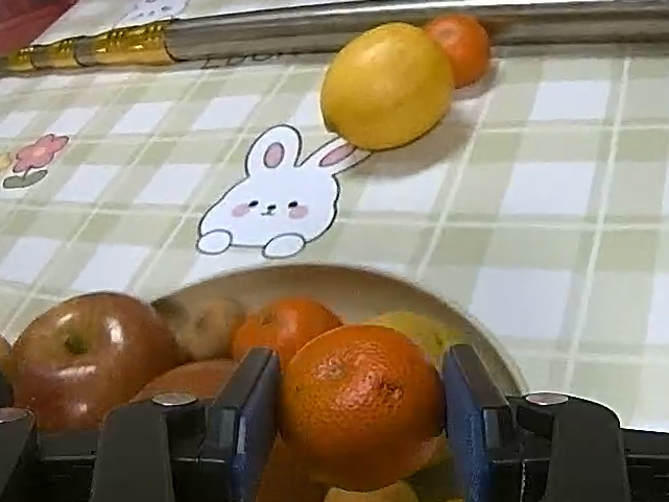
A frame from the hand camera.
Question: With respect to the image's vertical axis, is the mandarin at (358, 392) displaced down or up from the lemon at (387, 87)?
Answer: down

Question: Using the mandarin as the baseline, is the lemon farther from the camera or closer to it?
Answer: farther

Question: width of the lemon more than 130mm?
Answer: no

